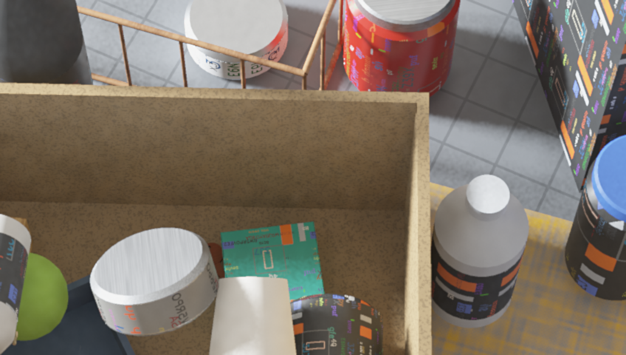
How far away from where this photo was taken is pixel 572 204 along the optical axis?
1366 mm

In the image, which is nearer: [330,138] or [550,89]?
[330,138]

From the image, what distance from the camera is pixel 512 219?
1.214 metres

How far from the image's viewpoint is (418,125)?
1.201 metres

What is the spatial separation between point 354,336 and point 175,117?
204 mm

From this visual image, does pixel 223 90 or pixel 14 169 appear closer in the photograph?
pixel 223 90

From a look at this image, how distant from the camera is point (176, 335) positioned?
4.283ft

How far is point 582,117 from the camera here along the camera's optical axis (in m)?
1.316

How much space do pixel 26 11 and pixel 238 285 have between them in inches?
9.45

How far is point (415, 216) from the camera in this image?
3.934ft

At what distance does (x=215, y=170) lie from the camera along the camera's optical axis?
1.306 m

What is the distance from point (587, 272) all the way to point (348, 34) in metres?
0.268

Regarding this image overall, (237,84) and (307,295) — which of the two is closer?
(307,295)

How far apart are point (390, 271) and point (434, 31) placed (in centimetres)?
18.9

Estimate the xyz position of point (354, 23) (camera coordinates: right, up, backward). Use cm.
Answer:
(3.3, 12.0, -133.4)

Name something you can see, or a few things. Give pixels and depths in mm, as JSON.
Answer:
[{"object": "can", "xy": [154, 282], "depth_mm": 1155}]

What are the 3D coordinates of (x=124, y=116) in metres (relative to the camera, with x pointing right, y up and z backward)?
(-0.137, 0.044, -1.237)

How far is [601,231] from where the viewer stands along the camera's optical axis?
1.236m
